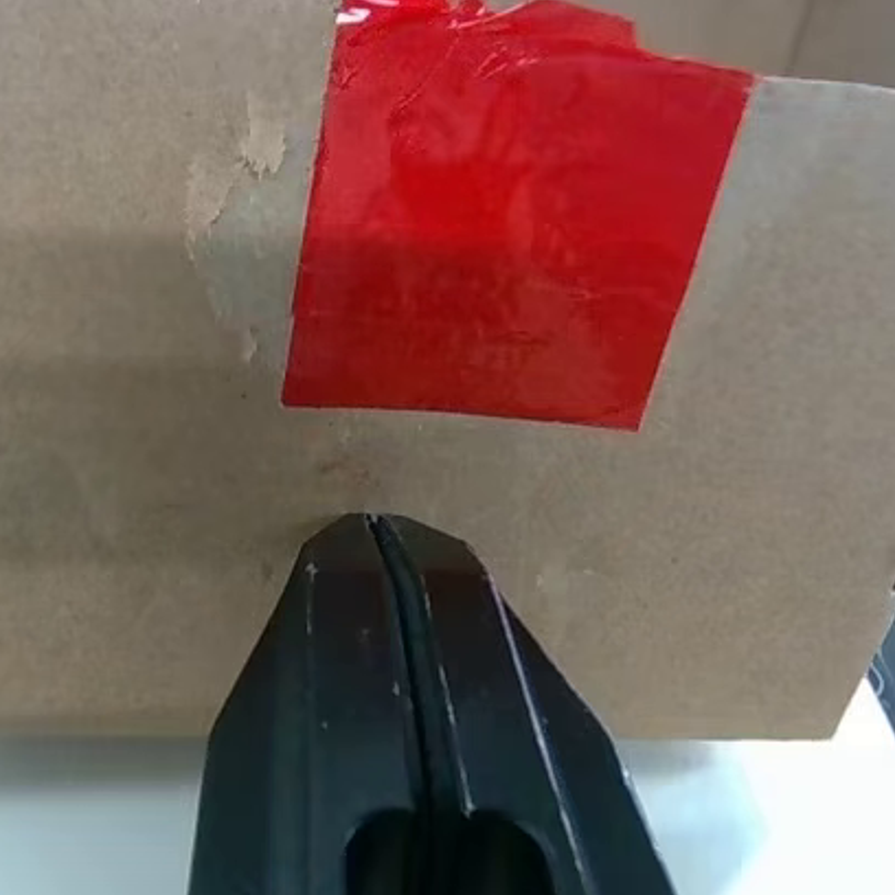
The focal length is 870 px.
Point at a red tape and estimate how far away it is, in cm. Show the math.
Location: (518, 163)
Edges: (486, 414), (553, 0)
Size in pixels = √((553 − 486)² + (414 − 0)²) = 419 px
Real size ≈ 4.2 cm
Depth = focal length × real size / size in pixels = 870 × 4.2 / 419 = 8.7 cm
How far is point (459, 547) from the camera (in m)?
0.084
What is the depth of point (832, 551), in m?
0.106
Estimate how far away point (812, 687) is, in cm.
11.8
